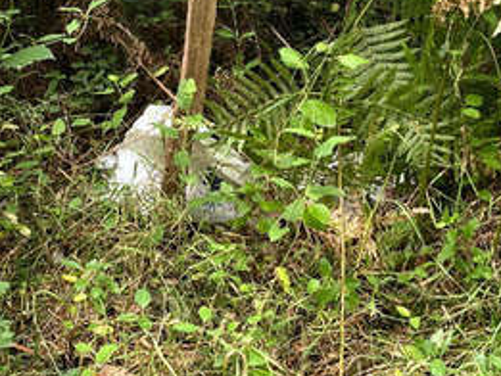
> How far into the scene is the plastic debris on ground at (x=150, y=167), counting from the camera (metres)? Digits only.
2.301
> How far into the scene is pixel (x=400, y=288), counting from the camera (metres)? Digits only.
2.131
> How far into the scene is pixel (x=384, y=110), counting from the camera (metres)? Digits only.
2.265
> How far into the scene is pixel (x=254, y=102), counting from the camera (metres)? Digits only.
2.388
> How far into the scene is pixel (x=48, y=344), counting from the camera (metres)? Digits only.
1.967
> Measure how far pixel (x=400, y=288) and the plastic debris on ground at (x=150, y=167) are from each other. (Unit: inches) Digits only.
22.1
